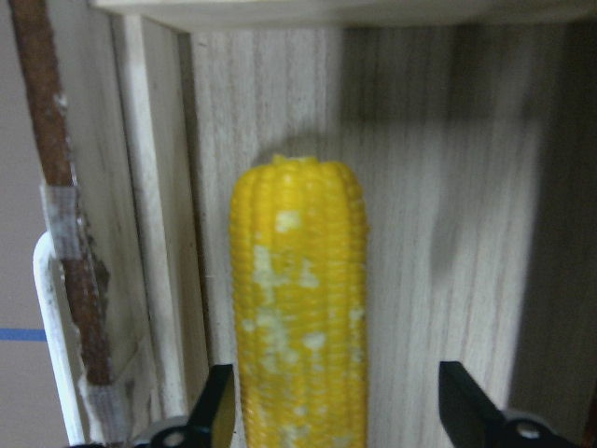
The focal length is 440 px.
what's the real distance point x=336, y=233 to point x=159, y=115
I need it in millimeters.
Approx. 71 millimeters
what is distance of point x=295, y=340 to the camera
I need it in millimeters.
Approx. 139 millimeters
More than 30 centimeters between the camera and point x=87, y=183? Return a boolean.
False
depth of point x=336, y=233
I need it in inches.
Approx. 5.4 inches
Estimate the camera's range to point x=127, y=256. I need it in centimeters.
Approx. 14.1 centimeters
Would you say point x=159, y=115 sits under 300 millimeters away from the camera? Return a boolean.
True
